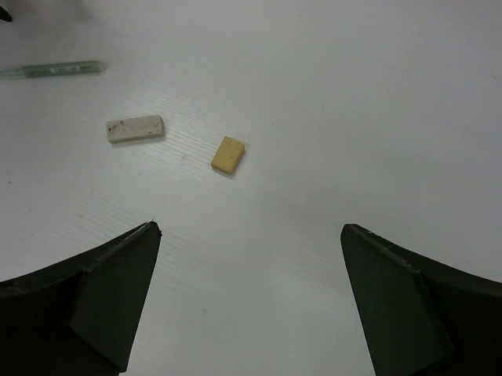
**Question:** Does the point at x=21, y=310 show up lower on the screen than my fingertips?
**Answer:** Yes

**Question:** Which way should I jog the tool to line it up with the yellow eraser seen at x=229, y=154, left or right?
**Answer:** Left

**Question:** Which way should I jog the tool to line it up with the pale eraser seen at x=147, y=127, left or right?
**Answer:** Left

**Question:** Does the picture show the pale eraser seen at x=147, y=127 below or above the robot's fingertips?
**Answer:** Above

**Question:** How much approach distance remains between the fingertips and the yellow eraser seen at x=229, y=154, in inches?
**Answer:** Around 5.4 in

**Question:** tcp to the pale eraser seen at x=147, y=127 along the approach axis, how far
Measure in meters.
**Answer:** Around 0.160 m

